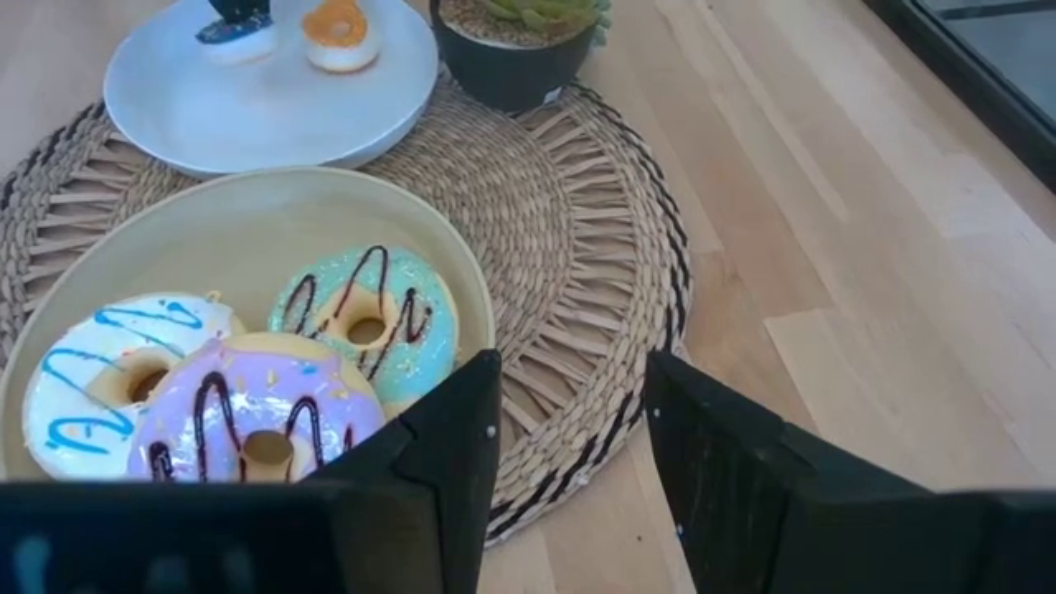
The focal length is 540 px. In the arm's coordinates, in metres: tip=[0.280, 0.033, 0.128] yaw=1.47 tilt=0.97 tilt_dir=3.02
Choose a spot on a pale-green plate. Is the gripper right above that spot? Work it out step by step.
Pale-green plate: at (197, 231)
Spot straight below the gripper: (542, 535)
Gap right in the picture: about -0.178 m
Gap up in the picture: about 0.136 m
Picture right, in the arm's axes = (cos(yaw), sin(yaw)) = (cos(1.47), sin(1.47)) = (0.101, 0.995)
Picture up, in the arm's axes = (-sin(yaw), cos(yaw)) = (-0.995, 0.101)
Move = gap right * picture right + gap up * picture up = -0.178 * (0.101, 0.995) + 0.136 * (-0.995, 0.101) = (-0.153, -0.163) m
New position = tip + move = (0.280, 0.033) + (-0.153, -0.163) = (0.127, -0.130) m
Length of the move = sqrt((-0.153)^2 + (-0.163)^2) = 0.224 m
Lined up (within 0.02 m)? 0.224 >= 0.02, so no
